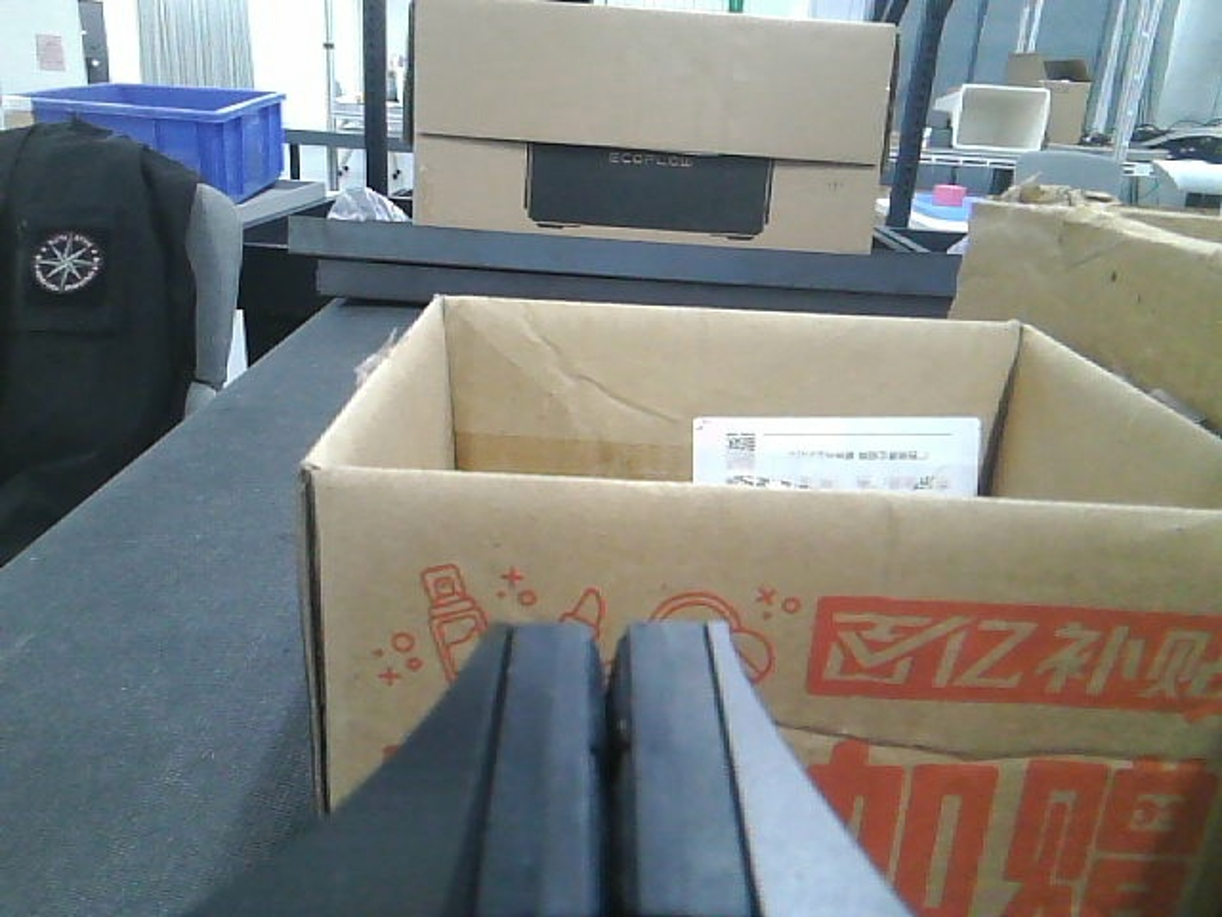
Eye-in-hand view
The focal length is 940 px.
2in of clearance, enough for the black label? Write 1 for yes and 0 for no.
0
Length of the black label (longest side)? [inches] Roughly is fine. Digits only.
9
Could you tell me how far apart the blue bin and the dark ledge really are? [inches] Roughly is fine. Digits only.
30
Can you tell how far the blue bin is from the camera? [inches] Roughly is fine. Digits only.
52
